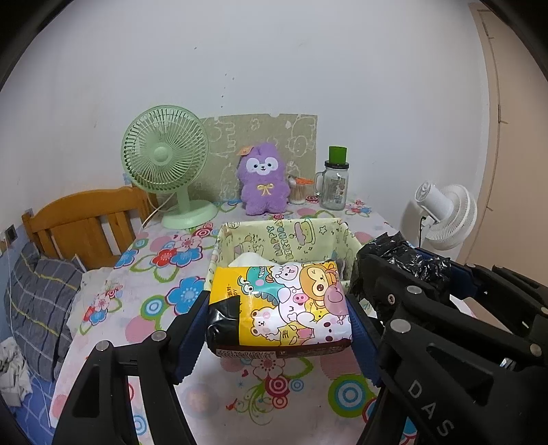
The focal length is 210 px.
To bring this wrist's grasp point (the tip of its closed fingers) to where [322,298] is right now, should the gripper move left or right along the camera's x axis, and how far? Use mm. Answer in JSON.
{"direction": "right", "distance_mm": 24}

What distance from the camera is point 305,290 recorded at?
0.11 m

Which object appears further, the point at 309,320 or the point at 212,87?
the point at 212,87

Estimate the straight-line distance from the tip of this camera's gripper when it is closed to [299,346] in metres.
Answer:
0.04

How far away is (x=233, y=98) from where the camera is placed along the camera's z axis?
1.726ft

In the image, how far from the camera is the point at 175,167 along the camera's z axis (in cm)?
40.8

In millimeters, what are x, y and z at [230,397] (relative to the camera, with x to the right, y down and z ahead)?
(-51, 175, 181)

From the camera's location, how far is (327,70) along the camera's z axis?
1.650ft

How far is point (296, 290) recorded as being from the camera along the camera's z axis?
0.11 meters

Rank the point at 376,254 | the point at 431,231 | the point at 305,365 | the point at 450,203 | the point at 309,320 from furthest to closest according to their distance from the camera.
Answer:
the point at 431,231, the point at 450,203, the point at 305,365, the point at 376,254, the point at 309,320

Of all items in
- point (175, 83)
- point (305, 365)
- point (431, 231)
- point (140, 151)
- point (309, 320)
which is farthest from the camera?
point (431, 231)

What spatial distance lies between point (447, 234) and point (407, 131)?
0.42 metres

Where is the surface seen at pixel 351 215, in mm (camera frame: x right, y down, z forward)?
(218, -69, 577)

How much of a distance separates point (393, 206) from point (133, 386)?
3.183ft

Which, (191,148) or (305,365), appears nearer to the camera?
(305,365)

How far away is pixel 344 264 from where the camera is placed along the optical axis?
0.29 meters

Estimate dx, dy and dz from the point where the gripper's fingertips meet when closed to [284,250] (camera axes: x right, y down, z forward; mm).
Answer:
(14, -17, 214)

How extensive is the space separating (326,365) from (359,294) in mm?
145

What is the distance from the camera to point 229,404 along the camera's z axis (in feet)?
0.57

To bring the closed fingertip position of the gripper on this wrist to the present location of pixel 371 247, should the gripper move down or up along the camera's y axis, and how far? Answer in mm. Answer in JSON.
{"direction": "up", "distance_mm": 30}

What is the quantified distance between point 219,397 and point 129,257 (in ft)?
1.26

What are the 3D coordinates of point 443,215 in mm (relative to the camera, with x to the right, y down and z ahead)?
(637, -92, 613)

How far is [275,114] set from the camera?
1.875 feet

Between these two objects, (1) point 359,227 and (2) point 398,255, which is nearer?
(2) point 398,255

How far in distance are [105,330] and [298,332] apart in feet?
1.10

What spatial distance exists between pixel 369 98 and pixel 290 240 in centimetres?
62.0

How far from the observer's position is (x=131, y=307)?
28.3 centimetres
